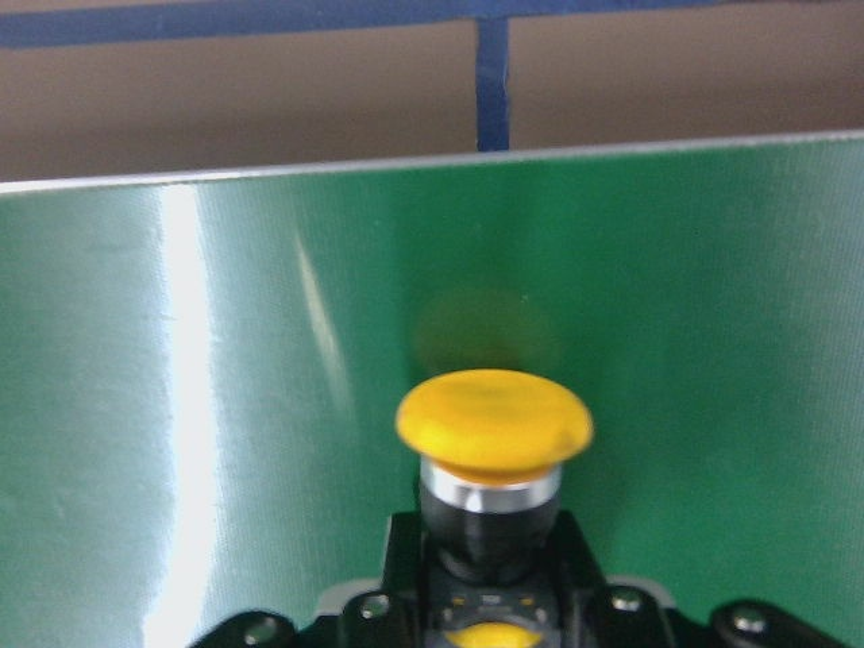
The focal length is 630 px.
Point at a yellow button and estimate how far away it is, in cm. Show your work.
Pixel: (496, 425)
Opposite edges: (397, 427), (591, 427)
Apparent span = 591 - 397 = 194 px
Physical span: about 4.0 cm
Depth = focal length * physical span / apparent span = 630 * 4.0 / 194 = 13.0 cm
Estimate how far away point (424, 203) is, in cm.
13.5
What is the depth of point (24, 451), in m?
0.15
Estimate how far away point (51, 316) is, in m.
0.14
